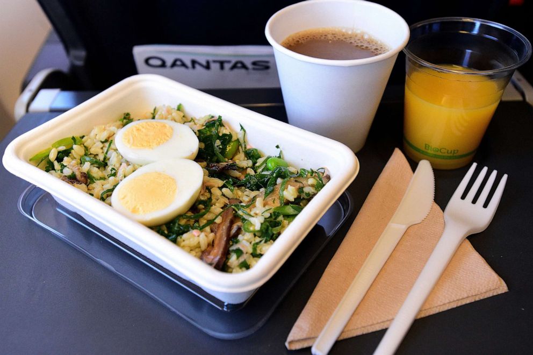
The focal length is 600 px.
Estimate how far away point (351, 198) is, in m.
0.363
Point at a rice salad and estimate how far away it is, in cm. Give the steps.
Position in the image: (221, 197)
Opposite edges: (40, 151), (298, 212)
Size in pixels = √((298 − 40)² + (212 − 151)²) = 265 px
True size ≈ 15.4 cm
Depth = focal length × true size / size in pixels = 600 × 15.4 / 265 = 34.9 cm
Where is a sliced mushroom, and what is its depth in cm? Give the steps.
Position in the image: (221, 239)
Opposite edges: (211, 265), (235, 198)
Size in pixels = √((235 − 211)² + (265 − 198)²) = 71 px
True size ≈ 3.7 cm
Depth = focal length × true size / size in pixels = 600 × 3.7 / 71 = 31.3 cm
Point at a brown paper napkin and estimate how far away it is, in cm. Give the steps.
Position in the image: (396, 268)
Opposite edges: (285, 342), (467, 241)
Size in pixels = √((467 − 285)² + (342 − 241)²) = 208 px
True size ≈ 11.2 cm
Depth = focal length × true size / size in pixels = 600 × 11.2 / 208 = 32.3 cm
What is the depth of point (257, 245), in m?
0.310
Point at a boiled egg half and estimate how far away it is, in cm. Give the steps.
Position in the image: (158, 191)
Opposite edges: (114, 207), (202, 173)
Size in pixels = √((202 − 114)² + (207 − 173)²) = 94 px
True size ≈ 5.1 cm
Depth = focal length × true size / size in pixels = 600 × 5.1 / 94 = 32.6 cm
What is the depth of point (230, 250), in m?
0.311
